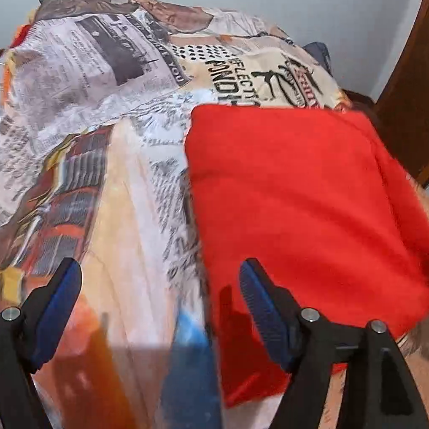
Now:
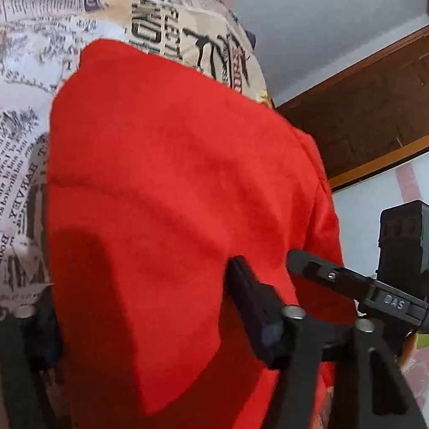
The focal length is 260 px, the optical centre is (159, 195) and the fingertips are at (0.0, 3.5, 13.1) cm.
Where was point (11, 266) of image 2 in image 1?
[178, 243]
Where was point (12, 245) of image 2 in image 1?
[177, 232]
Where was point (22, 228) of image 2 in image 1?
[183, 220]
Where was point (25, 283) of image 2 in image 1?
[187, 250]
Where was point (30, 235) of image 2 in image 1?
[188, 222]
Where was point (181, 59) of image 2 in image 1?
[257, 97]
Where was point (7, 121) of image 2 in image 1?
[159, 167]
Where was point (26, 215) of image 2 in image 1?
[184, 213]
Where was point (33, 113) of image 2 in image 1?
[174, 159]
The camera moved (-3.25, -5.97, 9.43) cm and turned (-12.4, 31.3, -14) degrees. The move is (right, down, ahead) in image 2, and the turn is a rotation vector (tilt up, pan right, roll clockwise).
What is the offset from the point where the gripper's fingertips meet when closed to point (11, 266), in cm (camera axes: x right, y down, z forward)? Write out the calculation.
In image 1: (178, 243)
Lens distortion: too large to triangulate
Estimated depth ≈ 12.7 cm
Right of the camera ≈ -8.5 cm
Down from the camera ≈ 4.0 cm
Offset = (right, down, depth) - fingertips = (-8.5, 4.0, 12.7) - (0.0, 3.5, 13.1) = (-8.5, 0.5, -0.4) cm
Between the fingers? no
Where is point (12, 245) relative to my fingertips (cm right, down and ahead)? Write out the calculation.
In image 1: (177, 232)
Lens distortion: too large to triangulate
Estimated depth ≈ 13.0 cm
Right of the camera ≈ -8.5 cm
Down from the camera ≈ 2.9 cm
Offset = (right, down, depth) - fingertips = (-8.5, 2.9, 13.0) - (0.0, 3.5, 13.1) = (-8.5, -0.6, -0.1) cm
Between the fingers? no
